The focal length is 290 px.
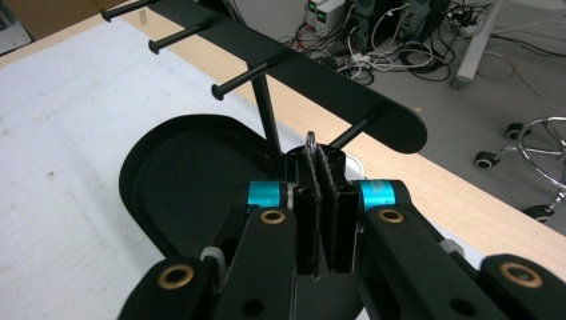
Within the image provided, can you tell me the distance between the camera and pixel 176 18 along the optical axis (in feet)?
0.705

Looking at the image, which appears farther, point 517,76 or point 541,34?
point 541,34

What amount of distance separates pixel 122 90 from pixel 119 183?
0.662ft

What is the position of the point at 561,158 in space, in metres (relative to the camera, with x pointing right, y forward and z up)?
(1.122, 1.162, 0.006)

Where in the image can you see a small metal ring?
[310, 142]

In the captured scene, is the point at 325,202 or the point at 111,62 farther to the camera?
the point at 111,62

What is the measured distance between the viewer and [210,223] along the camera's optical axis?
309mm

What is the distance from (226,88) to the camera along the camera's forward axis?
0.146 meters

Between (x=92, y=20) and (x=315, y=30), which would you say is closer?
(x=92, y=20)

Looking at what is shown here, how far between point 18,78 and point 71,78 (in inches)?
3.76

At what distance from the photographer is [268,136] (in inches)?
10.44

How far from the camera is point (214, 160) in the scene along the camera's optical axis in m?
0.356

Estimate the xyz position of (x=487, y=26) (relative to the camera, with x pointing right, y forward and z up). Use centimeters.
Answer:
(114.2, 160.0, 74.4)

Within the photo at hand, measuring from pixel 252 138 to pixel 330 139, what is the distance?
102mm

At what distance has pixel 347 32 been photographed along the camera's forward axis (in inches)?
61.23

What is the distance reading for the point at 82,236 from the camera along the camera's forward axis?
30.3 centimetres

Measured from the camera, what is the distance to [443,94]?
144.9 cm

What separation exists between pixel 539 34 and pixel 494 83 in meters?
0.593
